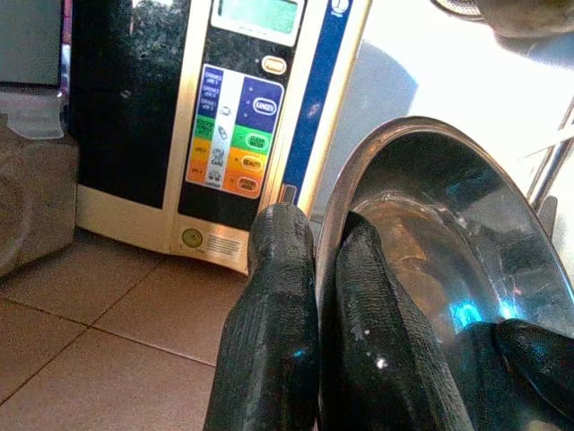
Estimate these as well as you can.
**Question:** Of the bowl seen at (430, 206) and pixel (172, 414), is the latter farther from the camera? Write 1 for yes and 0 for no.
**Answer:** 1

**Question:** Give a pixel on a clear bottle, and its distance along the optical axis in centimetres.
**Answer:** The camera can't see the clear bottle from here.

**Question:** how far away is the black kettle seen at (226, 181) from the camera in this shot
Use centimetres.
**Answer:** This image doesn't seem to have a black kettle in it.

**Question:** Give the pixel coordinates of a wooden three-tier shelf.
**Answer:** I can't find the wooden three-tier shelf in this picture.

